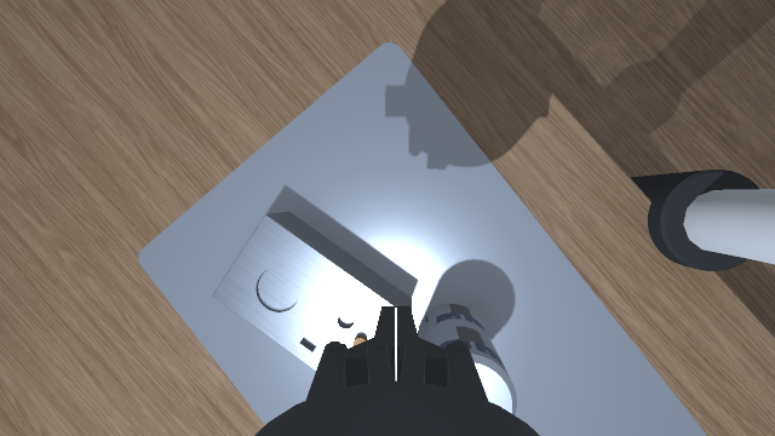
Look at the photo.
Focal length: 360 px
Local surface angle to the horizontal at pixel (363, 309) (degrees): 0
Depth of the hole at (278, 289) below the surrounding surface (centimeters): 0.4
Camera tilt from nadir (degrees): 6
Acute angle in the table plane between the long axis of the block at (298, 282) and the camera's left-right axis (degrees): 35
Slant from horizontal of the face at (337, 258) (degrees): 89
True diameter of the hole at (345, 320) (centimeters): 1.4
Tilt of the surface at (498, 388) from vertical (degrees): 90
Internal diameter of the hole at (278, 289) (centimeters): 3.9
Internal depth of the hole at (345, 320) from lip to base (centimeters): 0.8
